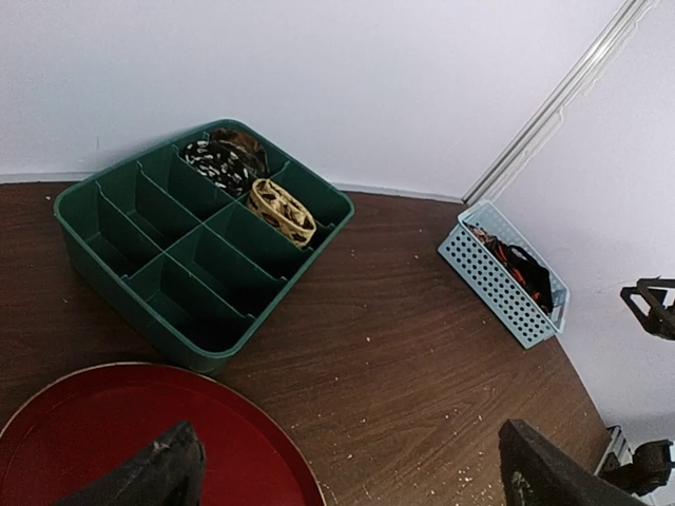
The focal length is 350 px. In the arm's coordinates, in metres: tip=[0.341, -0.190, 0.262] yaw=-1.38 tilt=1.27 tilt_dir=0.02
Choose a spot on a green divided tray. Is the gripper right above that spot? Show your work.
Green divided tray: at (195, 285)
Going straight down, the gripper lands at: (221, 503)
Offset right in the image ≈ -0.070 m
Offset up in the image ≈ 0.179 m
Image right, in the arm's axes = (cos(yaw), sin(yaw)) = (cos(-1.38), sin(-1.38)) = (0.190, -0.982)
Image up, in the arm's axes = (-sin(yaw), cos(yaw)) = (0.982, 0.190)
Move = offset right × image right + offset up × image up = -0.070 × (0.190, -0.982) + 0.179 × (0.982, 0.190) = (0.162, 0.103) m
New position = tip + move = (0.341, -0.190) + (0.162, 0.103) = (0.503, -0.087) m
Length of the move = √(0.162² + 0.103²) = 0.192 m
Lined up (within 0.02 m)? 0.192 ≥ 0.02, so no
